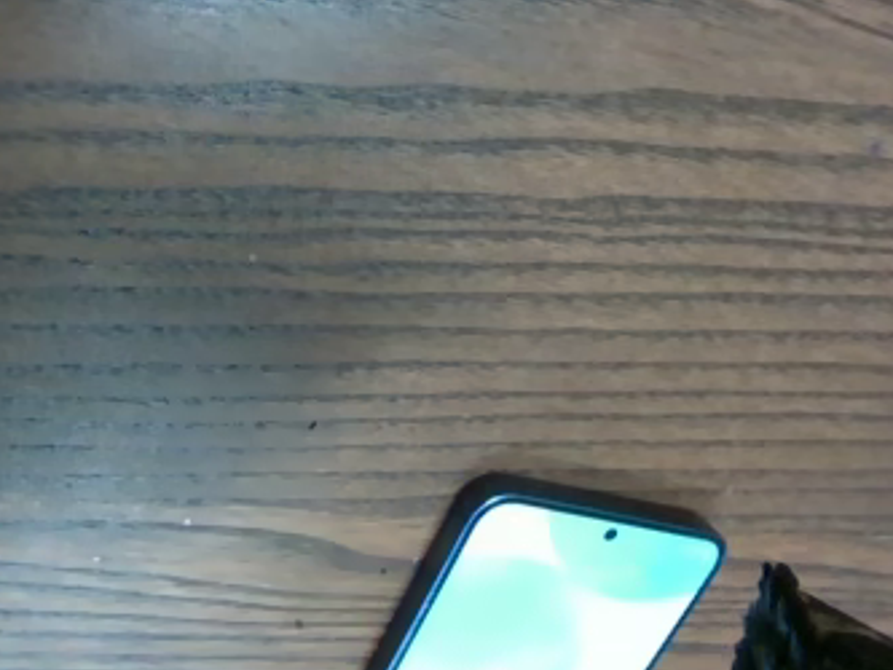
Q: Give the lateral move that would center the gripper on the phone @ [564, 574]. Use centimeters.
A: 5.4 centimeters right, roughly.
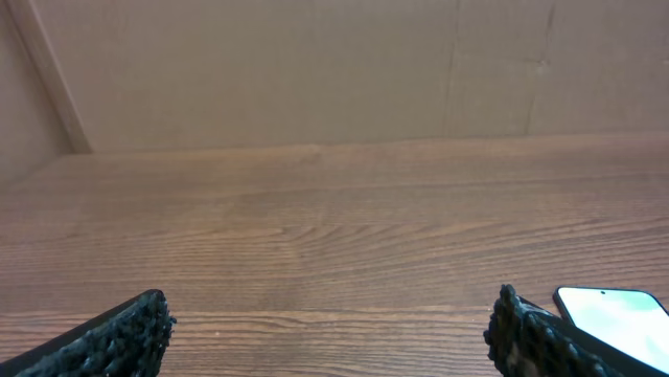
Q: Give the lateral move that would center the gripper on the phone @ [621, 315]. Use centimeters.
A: 22.7 centimeters right, roughly.
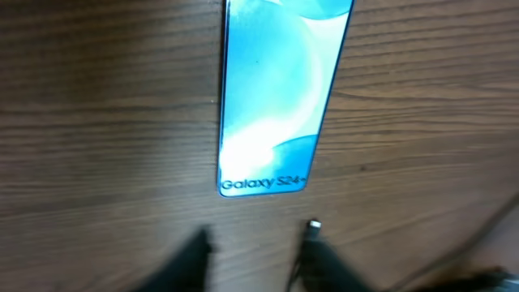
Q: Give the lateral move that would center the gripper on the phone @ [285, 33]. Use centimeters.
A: 1.6 centimeters right, roughly.
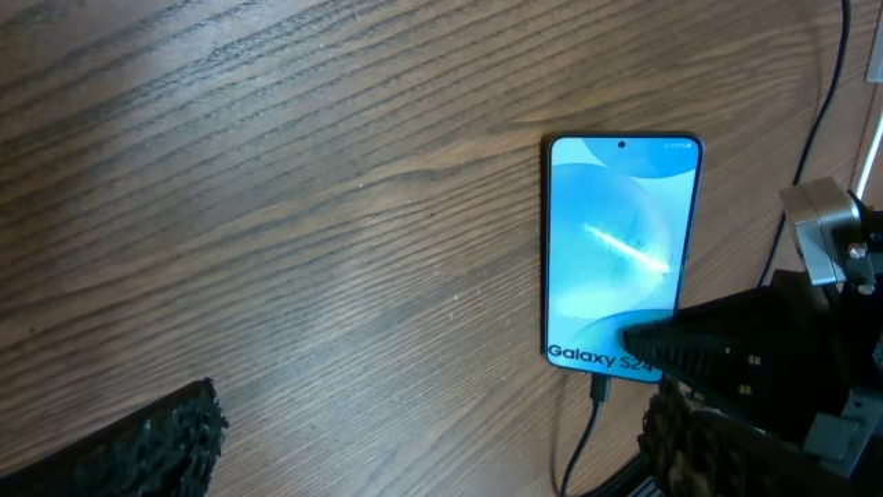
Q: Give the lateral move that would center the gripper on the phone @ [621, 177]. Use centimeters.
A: 9.5 centimeters right, roughly.
